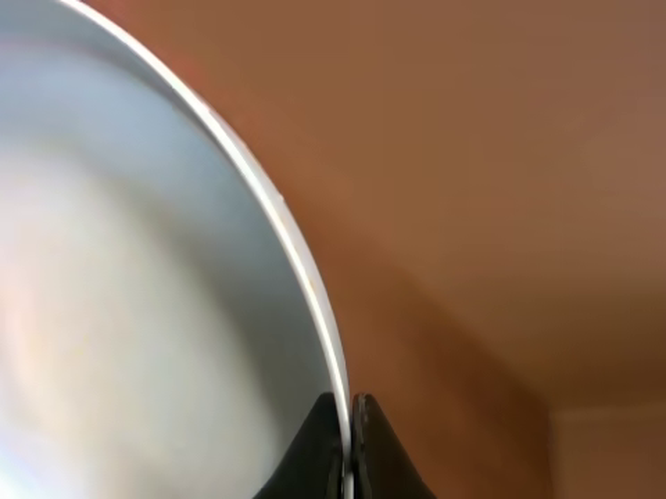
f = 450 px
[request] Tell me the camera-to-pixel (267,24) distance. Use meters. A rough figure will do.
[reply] 0.46 m.
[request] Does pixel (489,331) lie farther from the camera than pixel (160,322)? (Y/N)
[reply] Y.
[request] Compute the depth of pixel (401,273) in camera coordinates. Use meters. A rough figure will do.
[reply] 0.69 m.
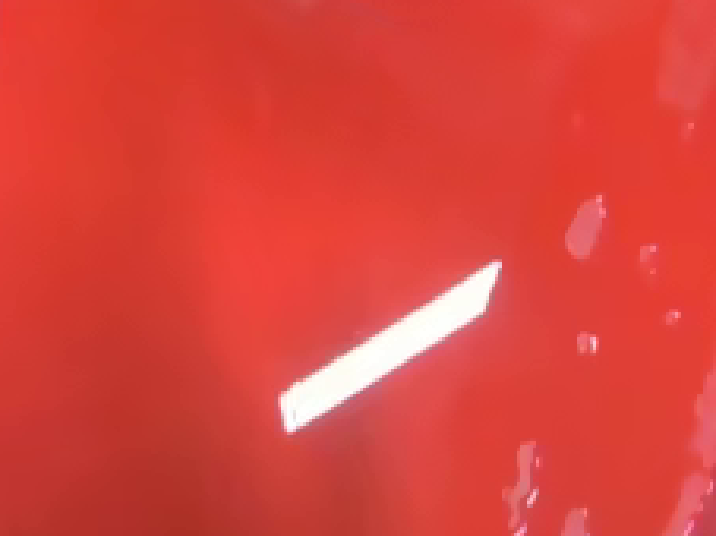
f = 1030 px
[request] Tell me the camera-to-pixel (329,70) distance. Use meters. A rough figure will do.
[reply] 0.28 m.
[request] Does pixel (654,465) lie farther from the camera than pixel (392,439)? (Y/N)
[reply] Y.
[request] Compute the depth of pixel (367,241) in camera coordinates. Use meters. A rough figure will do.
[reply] 0.30 m.
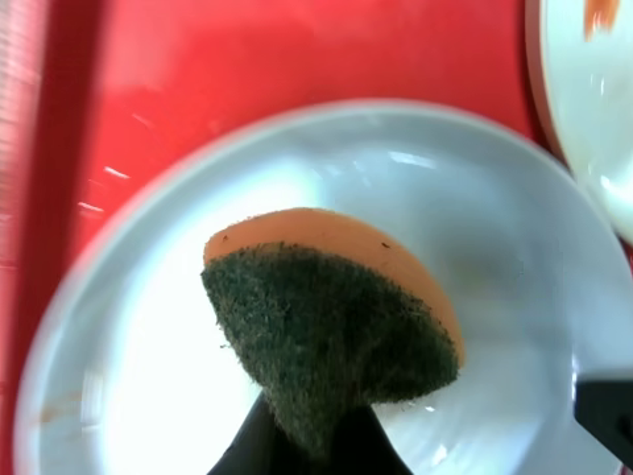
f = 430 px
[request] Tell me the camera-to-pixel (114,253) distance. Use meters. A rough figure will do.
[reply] 0.13 m.
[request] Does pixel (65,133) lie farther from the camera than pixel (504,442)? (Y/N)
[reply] N.
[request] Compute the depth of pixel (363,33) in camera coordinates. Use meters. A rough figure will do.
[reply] 0.13 m.
